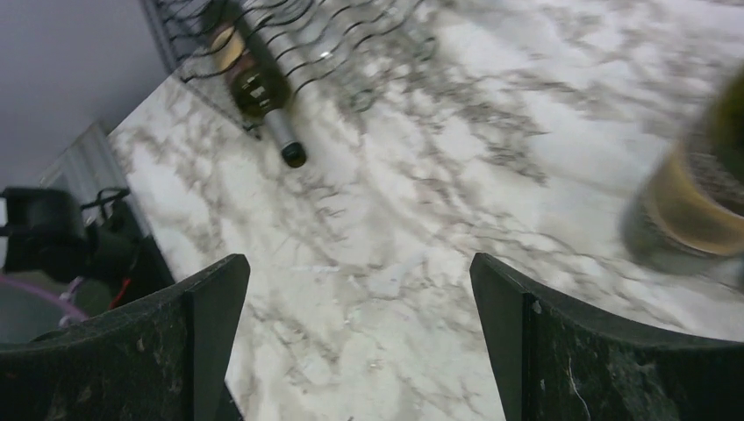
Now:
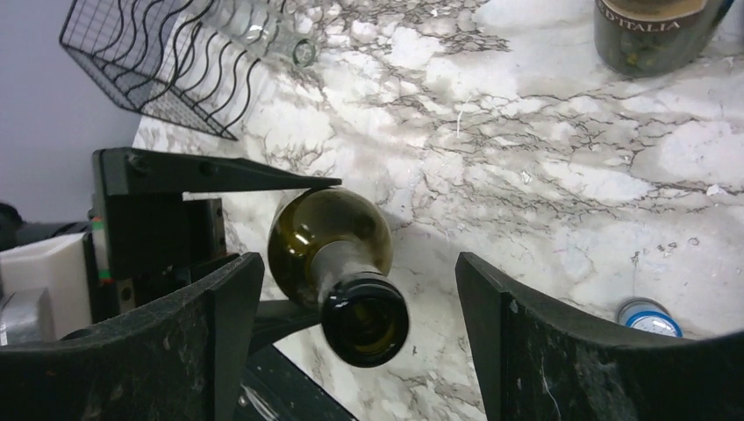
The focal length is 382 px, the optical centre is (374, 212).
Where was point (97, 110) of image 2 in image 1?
[135, 46]
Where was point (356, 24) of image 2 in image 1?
[418, 92]
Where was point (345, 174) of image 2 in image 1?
[351, 224]
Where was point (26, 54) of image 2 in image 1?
out of view
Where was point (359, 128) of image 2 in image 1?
[382, 188]
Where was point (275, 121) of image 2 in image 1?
[306, 141]
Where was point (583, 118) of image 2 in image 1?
[586, 278]
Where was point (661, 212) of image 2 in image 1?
hidden
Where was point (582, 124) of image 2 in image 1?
[582, 282]
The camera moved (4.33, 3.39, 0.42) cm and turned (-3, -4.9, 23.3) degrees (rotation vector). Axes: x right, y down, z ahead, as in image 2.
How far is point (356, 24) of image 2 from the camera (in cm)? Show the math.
Same point in image 1: (418, 92)
Lens distortion: small
Corrected for the turn = (418, 92) rotated by (3, 4.9, -23.3) degrees = (395, 55)
Parallax in x = 395 − 356 = 39 px
Pixels from centre = 395 − 374 = 21 px
Depth = (focal length × move right − pixels from centre × move ahead) ÷ parallax = (382 × 4.33 − 21 × 0.42) ÷ 39 = (1654.06 − 8.82) ÷ 39 = 1645.24 ÷ 39 = 42.2 cm
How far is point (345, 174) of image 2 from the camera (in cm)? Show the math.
Same point in image 1: (351, 224)
Lens distortion: small
Corrected for the turn = (351, 224) rotated by (3, 4.9, -23.3) degrees = (385, 206)
Parallax in x = 385 − 345 = 40 px
Pixels from centre = 385 − 374 = 11 px
Depth = (focal length × move right − pixels from centre × move ahead) ÷ parallax = (382 × 4.33 − 11 × 0.42) ÷ 40 = (1654.06 − 4.62) ÷ 40 = 1649.44 ÷ 40 = 41.2 cm
